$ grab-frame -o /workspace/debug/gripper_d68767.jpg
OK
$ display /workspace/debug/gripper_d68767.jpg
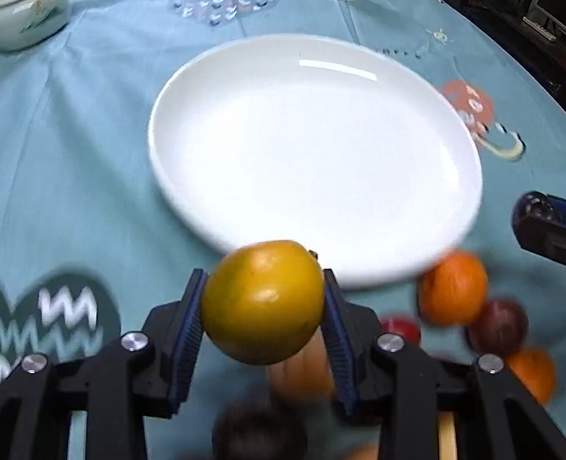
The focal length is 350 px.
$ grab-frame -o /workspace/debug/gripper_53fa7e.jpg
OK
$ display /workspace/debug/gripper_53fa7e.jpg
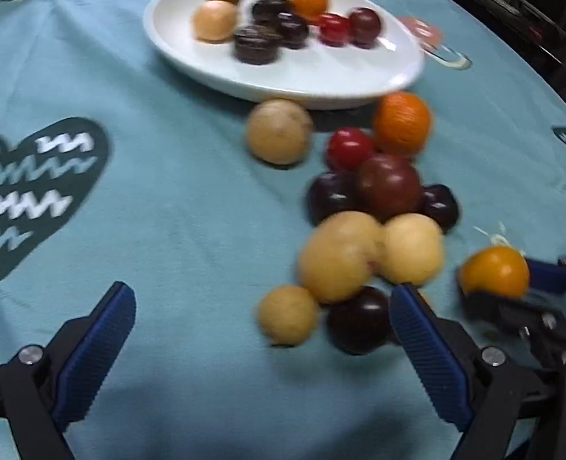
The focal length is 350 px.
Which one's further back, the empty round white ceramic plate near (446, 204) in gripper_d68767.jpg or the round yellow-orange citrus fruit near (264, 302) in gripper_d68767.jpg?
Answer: The empty round white ceramic plate is the farther one.
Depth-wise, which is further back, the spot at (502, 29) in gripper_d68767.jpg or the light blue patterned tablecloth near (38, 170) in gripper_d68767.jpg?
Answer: The spot at (502, 29) in gripper_d68767.jpg is the more distant one.
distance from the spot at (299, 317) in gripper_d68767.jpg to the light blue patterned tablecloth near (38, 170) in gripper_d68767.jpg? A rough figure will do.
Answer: Approximately 25 cm.
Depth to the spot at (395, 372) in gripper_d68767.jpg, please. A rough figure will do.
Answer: Depth: 7 cm.
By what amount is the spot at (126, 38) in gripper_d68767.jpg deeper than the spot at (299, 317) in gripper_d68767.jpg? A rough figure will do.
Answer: Approximately 25 cm.
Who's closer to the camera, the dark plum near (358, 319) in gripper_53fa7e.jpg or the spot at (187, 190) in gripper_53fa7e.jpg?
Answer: The dark plum near (358, 319) in gripper_53fa7e.jpg sits closer.
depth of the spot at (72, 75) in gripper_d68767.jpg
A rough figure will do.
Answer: It's 29 cm away.
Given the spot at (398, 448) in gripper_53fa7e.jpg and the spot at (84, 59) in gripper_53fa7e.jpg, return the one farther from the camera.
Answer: The spot at (84, 59) in gripper_53fa7e.jpg, it's more distant.
